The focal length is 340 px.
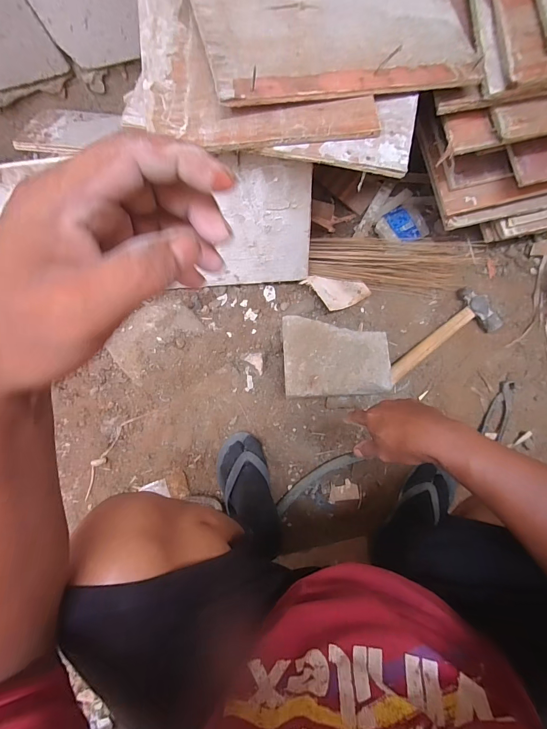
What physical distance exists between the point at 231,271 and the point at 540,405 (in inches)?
29.78

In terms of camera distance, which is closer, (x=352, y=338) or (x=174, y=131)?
(x=174, y=131)

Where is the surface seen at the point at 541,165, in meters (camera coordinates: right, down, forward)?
(0.488, -0.362, 0.619)

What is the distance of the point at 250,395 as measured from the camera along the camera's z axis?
76.1cm

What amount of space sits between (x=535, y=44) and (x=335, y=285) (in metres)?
0.48

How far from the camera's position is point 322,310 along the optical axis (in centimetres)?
79.9

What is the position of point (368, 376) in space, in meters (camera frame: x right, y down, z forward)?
(0.185, 0.023, 0.662)

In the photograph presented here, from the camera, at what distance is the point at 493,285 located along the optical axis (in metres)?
0.79

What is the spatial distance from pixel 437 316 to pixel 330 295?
0.834 ft

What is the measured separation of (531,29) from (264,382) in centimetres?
73.0

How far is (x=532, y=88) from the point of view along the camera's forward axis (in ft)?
1.72

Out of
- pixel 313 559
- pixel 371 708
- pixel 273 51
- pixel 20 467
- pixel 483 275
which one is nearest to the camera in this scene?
pixel 20 467

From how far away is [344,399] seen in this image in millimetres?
762

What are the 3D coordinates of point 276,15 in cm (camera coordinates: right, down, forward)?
(0.4, -51.3, 49.9)

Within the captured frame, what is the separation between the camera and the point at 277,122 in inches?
19.12

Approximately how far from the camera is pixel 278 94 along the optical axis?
0.47 metres

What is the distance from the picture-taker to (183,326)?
794mm

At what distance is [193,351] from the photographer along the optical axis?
0.78m

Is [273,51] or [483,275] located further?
[483,275]

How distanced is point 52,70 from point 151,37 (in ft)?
1.14

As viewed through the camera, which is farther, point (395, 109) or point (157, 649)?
point (157, 649)

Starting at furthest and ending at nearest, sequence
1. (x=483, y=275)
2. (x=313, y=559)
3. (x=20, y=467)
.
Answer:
(x=483, y=275) → (x=313, y=559) → (x=20, y=467)

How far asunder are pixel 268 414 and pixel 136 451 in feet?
1.00
